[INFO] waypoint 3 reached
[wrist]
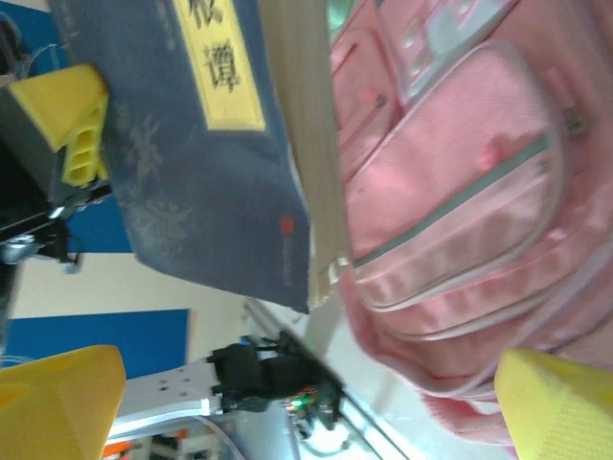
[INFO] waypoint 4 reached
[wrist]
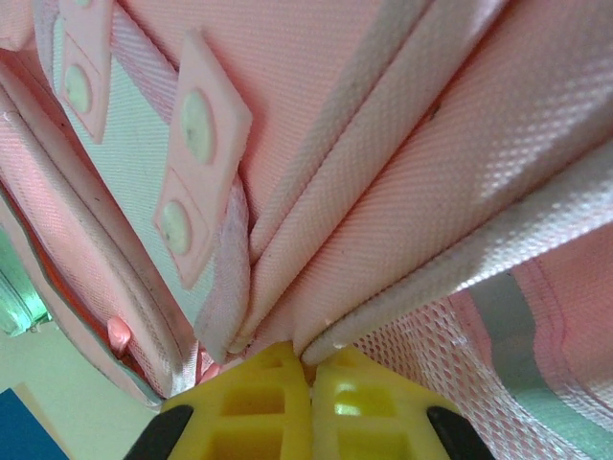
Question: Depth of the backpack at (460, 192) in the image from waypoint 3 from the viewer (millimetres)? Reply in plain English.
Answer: Approximately 260 millimetres.

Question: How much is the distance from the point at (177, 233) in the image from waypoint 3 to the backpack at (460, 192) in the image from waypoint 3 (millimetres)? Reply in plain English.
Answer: approx 189 millimetres

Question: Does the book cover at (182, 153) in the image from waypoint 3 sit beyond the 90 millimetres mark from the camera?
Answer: Yes

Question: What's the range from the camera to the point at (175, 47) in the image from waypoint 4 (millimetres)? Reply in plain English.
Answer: The depth is 79 millimetres.

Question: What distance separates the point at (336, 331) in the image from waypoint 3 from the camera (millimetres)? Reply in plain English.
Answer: I'd estimate 518 millimetres.

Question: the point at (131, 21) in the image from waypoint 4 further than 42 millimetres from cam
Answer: Yes

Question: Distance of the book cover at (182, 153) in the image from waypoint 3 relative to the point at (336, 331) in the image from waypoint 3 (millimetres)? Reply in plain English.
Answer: Looks like 409 millimetres.

